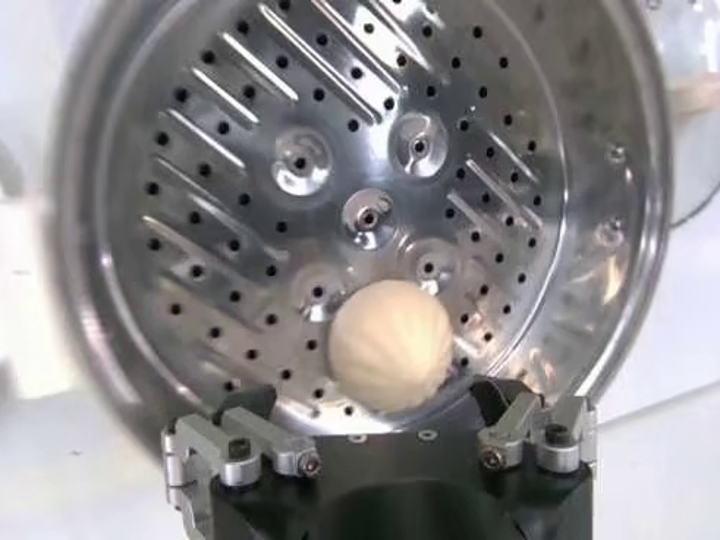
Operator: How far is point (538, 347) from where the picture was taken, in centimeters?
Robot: 32.5 centimeters.
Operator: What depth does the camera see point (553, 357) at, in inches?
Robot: 12.3 inches.
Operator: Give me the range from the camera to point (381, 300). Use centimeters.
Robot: 26.3 centimeters.
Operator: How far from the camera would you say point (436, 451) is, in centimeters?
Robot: 15.6 centimeters.
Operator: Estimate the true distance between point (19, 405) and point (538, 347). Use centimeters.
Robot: 39.8 centimeters.
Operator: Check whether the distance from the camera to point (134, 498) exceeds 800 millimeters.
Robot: No.
